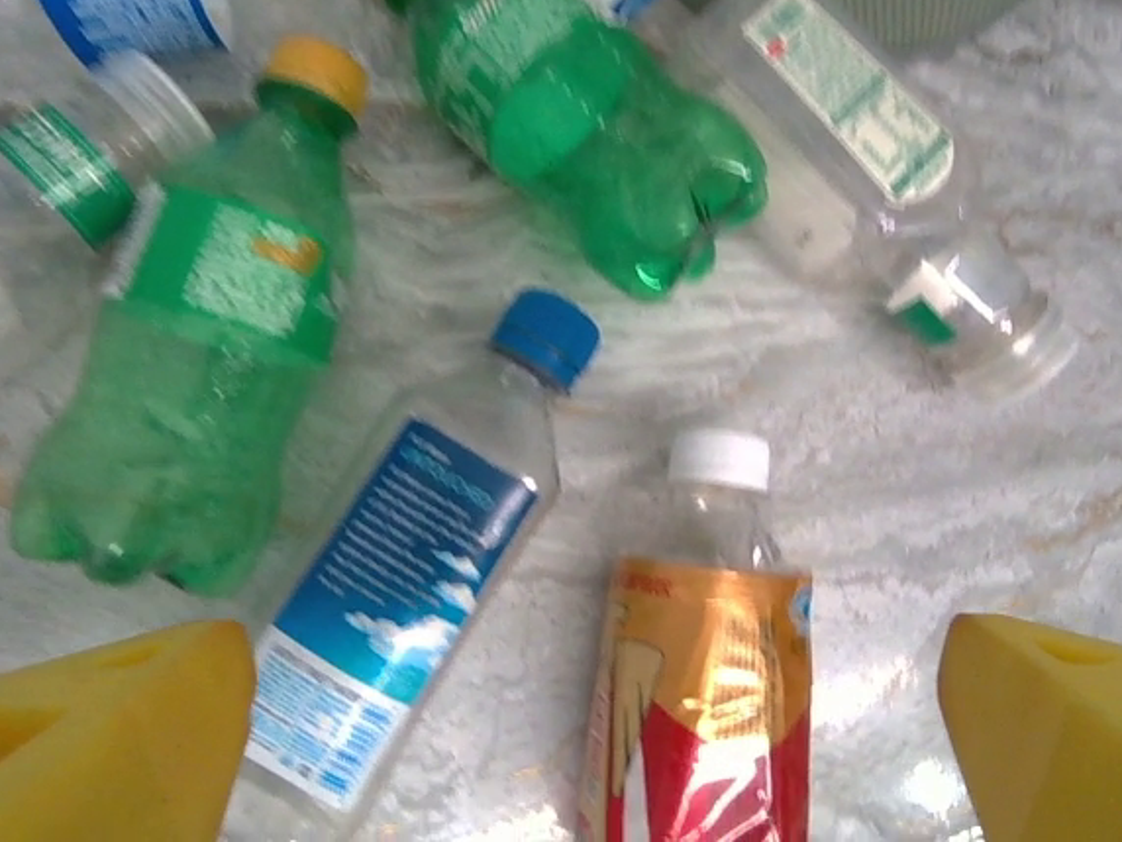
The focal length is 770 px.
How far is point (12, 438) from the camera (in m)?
0.231
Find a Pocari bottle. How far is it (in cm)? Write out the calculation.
Pixel: (444, 499)
Opposite edges: (332, 530), (473, 616)
Size in the image = sqrt((473 - 332)^2 + (616 - 530)^2) = 165 px
True size: about 4.2 cm
Depth = focal length * true size / size in the image = 770 * 4.2 / 165 = 19.6 cm
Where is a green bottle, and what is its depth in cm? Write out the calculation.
Pixel: (565, 105)
Opposite edges: (481, 158), (602, 22)
Size in the image = sqrt((602 - 481)^2 + (158 - 22)^2) = 182 px
True size: about 5.4 cm
Depth = focal length * true size / size in the image = 770 * 5.4 / 182 = 22.8 cm
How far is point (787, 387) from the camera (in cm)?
27.8
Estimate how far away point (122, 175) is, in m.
0.217
